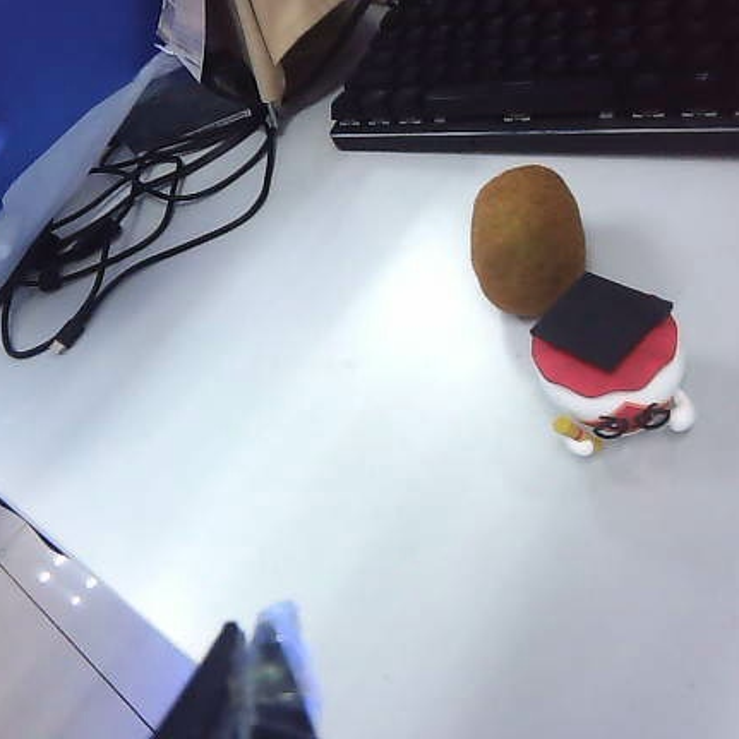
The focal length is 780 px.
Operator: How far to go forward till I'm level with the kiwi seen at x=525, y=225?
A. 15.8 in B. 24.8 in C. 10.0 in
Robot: C
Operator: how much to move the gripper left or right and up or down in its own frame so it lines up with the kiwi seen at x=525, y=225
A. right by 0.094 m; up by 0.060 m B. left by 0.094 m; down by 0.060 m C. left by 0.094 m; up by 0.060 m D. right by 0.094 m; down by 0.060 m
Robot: D
